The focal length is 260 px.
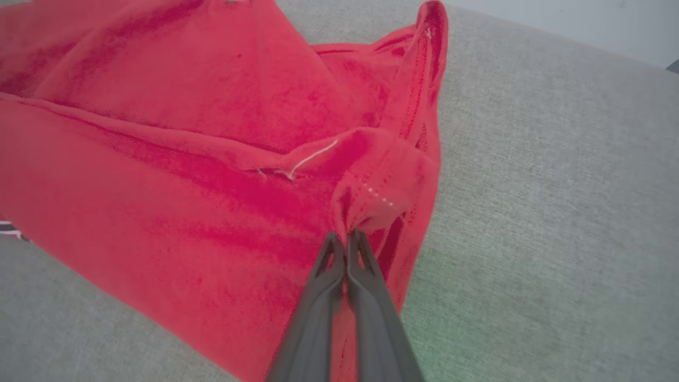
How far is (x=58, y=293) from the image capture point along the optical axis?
5.87 inches

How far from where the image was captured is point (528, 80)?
0.608 feet

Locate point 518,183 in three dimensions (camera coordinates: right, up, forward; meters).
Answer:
(0.108, 0.004, 0.154)

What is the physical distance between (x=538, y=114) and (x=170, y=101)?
0.820ft

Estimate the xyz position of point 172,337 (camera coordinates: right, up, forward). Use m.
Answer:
(-0.089, -0.079, 0.136)

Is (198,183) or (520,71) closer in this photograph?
(198,183)

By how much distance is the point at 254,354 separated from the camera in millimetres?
125

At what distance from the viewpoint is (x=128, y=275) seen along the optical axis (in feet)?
0.46

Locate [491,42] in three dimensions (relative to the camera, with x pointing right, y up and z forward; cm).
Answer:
(12.2, 11.7, 20.2)

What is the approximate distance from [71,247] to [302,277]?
14.2 centimetres

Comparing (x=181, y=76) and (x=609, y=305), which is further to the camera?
(x=181, y=76)

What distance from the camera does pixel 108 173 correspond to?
15.4cm

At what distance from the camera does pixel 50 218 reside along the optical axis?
5.95 inches

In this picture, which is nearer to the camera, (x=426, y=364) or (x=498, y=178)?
(x=426, y=364)

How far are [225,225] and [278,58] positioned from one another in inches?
4.32

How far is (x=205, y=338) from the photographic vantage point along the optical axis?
131 mm

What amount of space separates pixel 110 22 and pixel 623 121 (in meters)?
0.38

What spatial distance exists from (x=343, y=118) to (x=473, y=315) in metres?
0.13

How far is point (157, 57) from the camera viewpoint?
18.5 cm

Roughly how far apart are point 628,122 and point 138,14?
1.196 feet

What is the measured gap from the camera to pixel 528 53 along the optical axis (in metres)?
0.20
